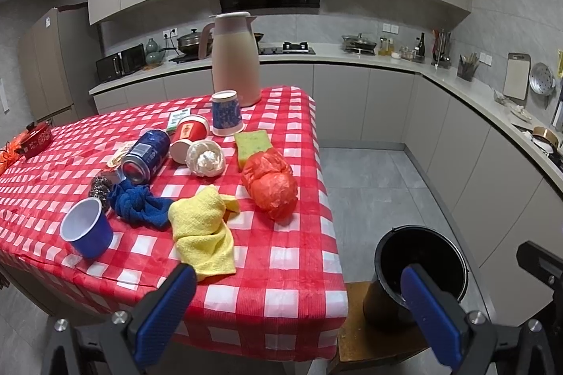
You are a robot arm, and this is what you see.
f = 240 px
Operator: Is the red plastic bag seen at (269, 180)'s width under 32 millimetres? Reply YES or NO.
Robot: NO
Operator: Measure the red plastic bag seen at (269, 180) to the blue can seen at (143, 161), straight line. Use millimetres.
Robot: around 224 millimetres
Operator: camera to the yellow cloth seen at (203, 238) distance pls
Use millimetres.
Robot: around 255 millimetres
